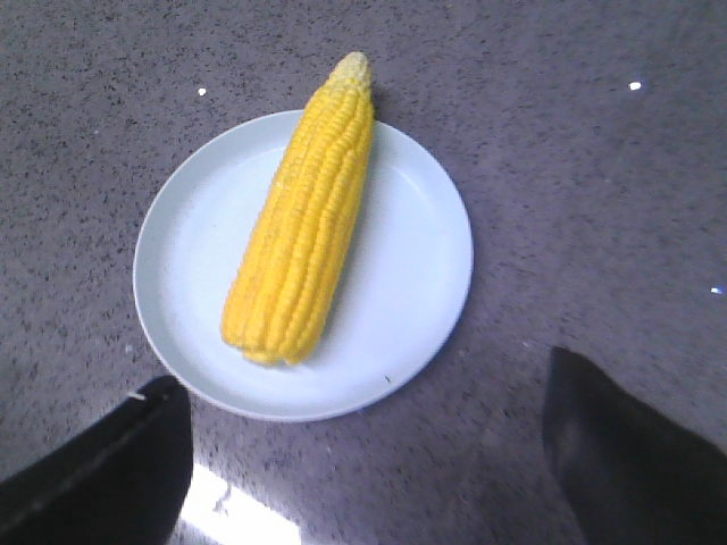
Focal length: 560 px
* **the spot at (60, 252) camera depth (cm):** 33.4
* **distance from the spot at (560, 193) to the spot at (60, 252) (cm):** 29.8
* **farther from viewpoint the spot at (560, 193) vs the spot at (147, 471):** spot at (560, 193)
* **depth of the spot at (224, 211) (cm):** 33.5
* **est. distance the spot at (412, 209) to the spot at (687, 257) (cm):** 15.5
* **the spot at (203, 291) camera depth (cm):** 31.8
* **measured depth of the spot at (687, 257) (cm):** 31.5
